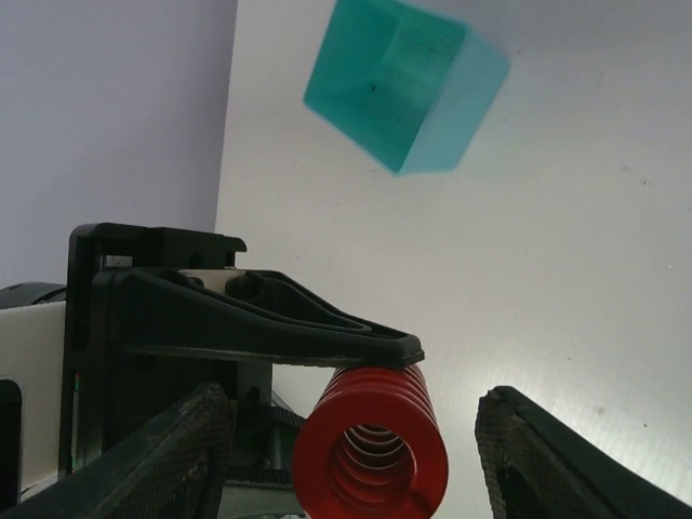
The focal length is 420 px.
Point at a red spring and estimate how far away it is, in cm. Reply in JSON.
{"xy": [369, 453], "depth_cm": 9.5}
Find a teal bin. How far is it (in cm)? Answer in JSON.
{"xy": [404, 78], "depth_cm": 38.9}
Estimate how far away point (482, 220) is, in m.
0.341
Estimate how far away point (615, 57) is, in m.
0.269
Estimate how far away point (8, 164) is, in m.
0.540
